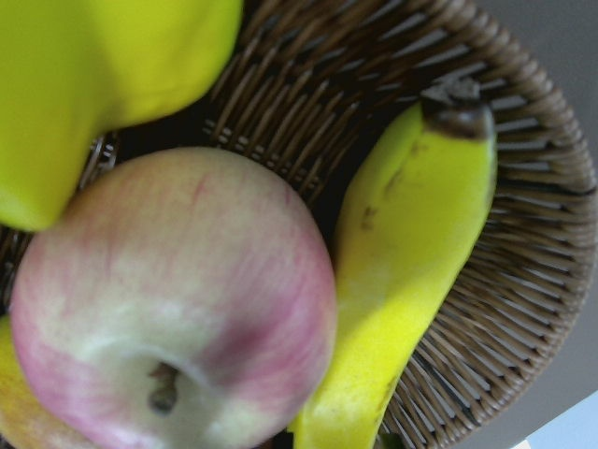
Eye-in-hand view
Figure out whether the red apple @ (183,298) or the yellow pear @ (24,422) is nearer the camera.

the red apple

